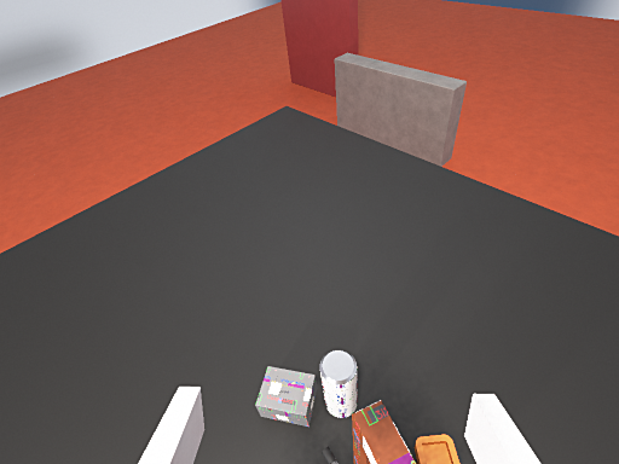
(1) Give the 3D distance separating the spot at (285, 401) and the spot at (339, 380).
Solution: 12.1 centimetres
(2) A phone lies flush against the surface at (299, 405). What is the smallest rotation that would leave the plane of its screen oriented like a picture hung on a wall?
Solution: 90 degrees
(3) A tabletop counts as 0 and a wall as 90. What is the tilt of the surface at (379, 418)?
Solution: 0 degrees
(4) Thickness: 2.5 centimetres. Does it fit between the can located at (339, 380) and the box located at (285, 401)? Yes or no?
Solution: No
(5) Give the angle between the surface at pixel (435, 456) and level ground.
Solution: 0 degrees
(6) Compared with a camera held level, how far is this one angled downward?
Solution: 44 degrees
